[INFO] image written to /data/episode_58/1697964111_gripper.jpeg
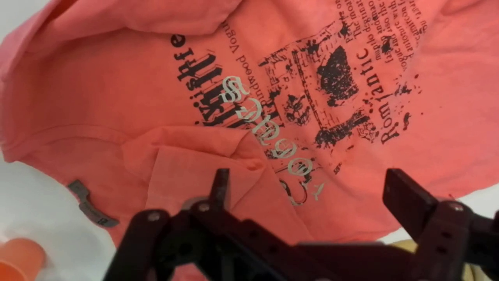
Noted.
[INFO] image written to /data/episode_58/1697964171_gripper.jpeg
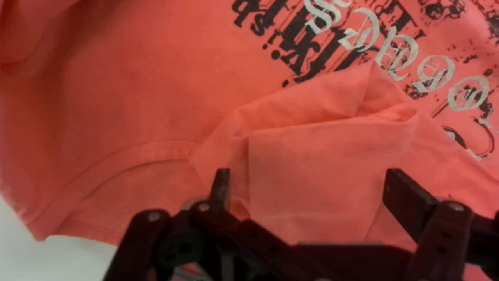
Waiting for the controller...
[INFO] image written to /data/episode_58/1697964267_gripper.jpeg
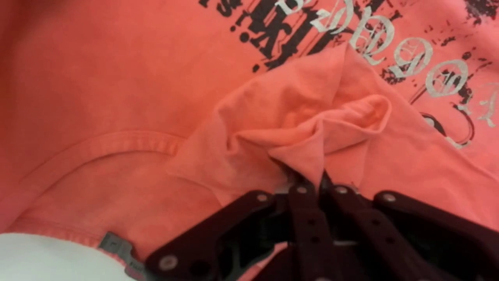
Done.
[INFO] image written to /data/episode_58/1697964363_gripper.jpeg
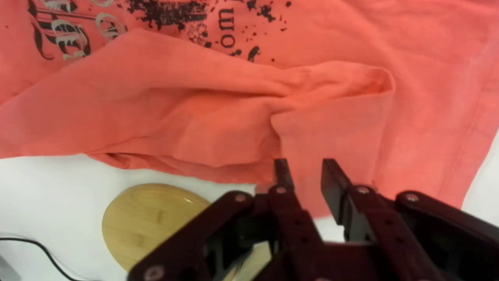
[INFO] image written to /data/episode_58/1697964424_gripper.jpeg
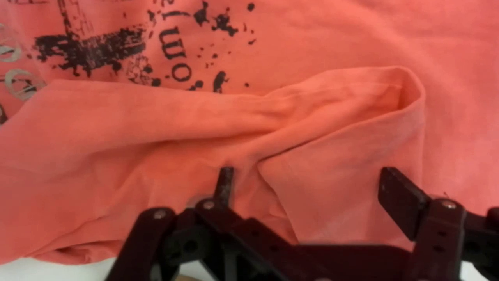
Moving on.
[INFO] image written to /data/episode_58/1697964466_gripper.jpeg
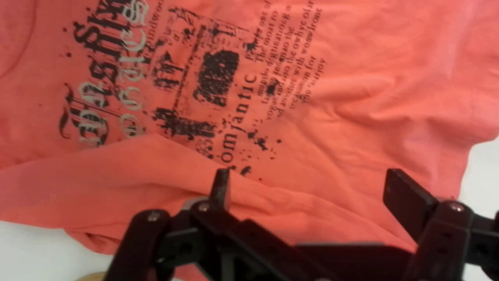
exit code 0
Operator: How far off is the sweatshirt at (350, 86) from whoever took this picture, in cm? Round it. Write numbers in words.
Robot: Twenty-four centimetres
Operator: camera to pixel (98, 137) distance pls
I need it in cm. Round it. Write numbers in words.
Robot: Twenty-eight centimetres
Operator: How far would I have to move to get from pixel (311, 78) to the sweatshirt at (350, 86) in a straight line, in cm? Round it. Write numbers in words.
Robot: Three centimetres
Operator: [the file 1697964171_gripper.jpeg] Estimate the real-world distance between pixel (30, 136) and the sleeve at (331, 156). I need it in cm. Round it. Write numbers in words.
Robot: Eighteen centimetres
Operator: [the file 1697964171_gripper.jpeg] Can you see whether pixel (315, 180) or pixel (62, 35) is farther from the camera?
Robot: Pixel (315, 180)
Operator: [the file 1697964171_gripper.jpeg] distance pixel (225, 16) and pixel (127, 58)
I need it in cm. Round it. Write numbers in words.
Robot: Six centimetres
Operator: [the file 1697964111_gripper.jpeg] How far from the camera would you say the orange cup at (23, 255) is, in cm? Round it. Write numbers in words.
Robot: Thirty-one centimetres
